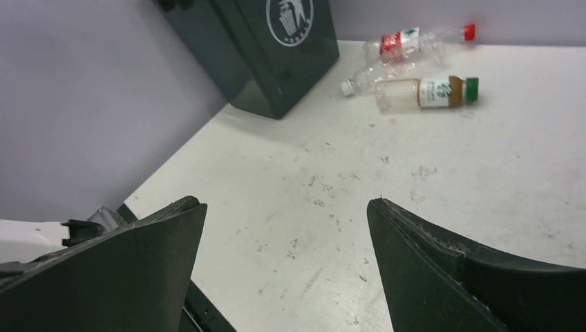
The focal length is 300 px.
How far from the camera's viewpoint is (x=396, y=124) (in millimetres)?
556

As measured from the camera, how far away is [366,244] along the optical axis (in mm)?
425

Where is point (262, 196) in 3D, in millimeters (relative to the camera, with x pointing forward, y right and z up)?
(565, -52, -59)

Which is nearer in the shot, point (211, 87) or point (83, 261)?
point (83, 261)

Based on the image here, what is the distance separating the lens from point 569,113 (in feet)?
1.44

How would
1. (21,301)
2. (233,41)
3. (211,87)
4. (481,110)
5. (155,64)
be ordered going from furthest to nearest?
(211,87), (155,64), (233,41), (481,110), (21,301)

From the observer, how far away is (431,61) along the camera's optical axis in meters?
0.62

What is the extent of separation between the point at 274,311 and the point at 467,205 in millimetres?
301

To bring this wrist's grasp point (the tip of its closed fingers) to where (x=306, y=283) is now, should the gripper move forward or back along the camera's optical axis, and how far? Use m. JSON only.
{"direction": "forward", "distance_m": 0.271}

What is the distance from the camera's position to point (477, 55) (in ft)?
1.96

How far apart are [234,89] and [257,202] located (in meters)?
0.30

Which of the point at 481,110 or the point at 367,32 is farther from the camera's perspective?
the point at 367,32

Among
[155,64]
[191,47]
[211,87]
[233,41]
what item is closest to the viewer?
[233,41]

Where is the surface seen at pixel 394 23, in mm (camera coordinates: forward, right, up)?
(706, 247, 337)

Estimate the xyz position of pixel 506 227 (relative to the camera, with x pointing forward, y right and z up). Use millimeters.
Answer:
(369, 268, -78)

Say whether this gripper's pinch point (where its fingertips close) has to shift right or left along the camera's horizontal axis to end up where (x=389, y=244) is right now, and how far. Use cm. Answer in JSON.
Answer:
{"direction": "right", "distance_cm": 4.2}

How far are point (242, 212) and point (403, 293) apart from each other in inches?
18.58

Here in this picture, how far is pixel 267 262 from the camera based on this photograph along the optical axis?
1.535 ft

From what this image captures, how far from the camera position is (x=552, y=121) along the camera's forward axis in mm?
440

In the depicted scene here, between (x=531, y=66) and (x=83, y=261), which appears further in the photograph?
(x=531, y=66)

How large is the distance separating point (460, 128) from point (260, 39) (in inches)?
15.45

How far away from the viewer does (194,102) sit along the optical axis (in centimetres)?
83.3

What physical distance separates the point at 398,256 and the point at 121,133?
30.19 inches

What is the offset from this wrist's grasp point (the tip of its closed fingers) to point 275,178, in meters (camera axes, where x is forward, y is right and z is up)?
(0.437, -0.027, -0.006)

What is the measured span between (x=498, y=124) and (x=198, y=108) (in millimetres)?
706

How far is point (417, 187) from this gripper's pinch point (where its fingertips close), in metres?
0.36

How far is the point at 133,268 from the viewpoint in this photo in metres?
0.08
